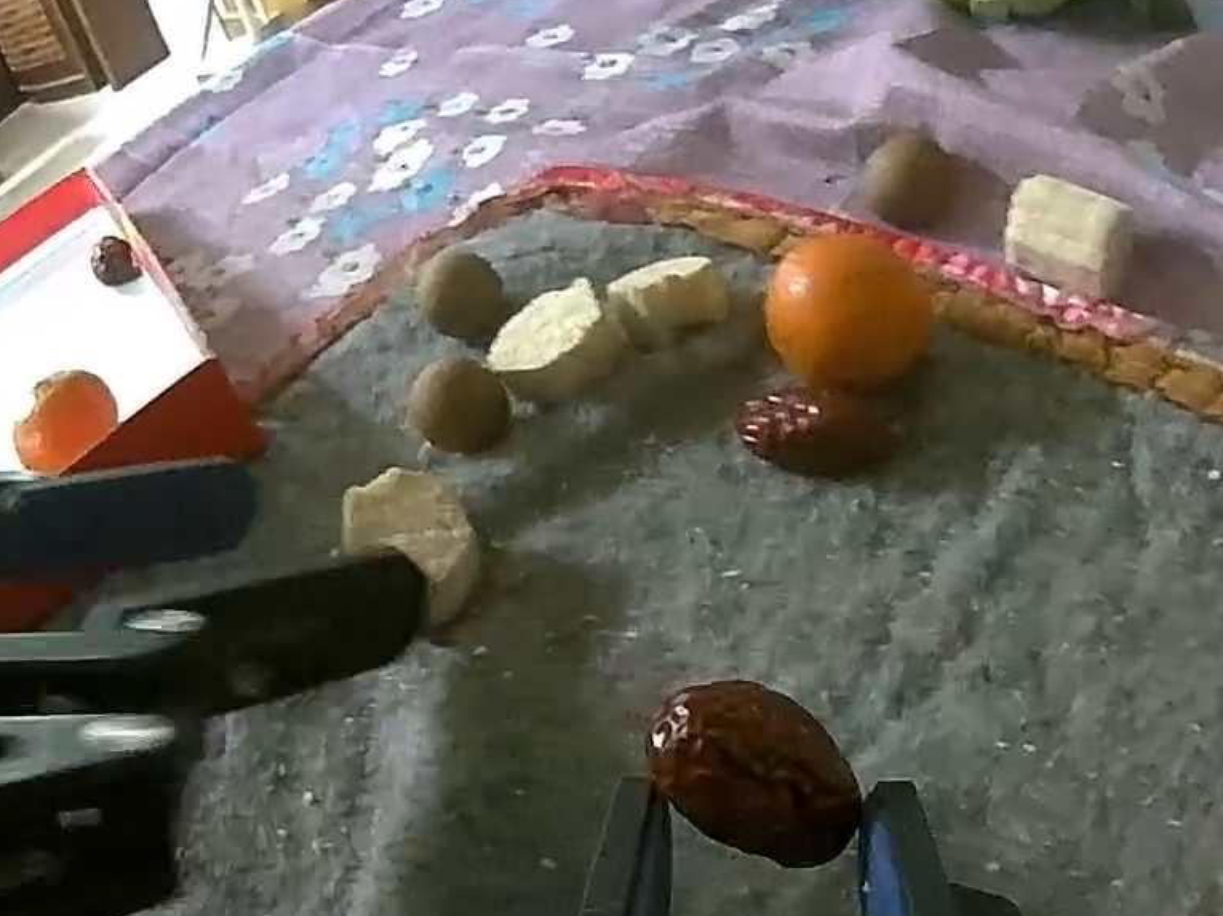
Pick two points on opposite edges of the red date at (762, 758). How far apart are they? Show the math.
True span ≈ 2.0 cm
Opposite edges: (725, 846), (789, 697)
Span in the image = √((789 − 725)² + (846 − 697)²) = 162 px
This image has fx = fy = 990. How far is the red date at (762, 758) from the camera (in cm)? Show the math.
Depth = focal length × true span / span in the image = 990 × 2.0 / 162 = 12.2 cm
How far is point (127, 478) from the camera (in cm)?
15.6
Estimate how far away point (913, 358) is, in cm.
20.3
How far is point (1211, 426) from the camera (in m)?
0.20
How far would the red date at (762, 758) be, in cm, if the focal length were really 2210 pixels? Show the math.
Depth = focal length × true span / span in the image = 2210 × 2.0 / 162 = 27.3 cm
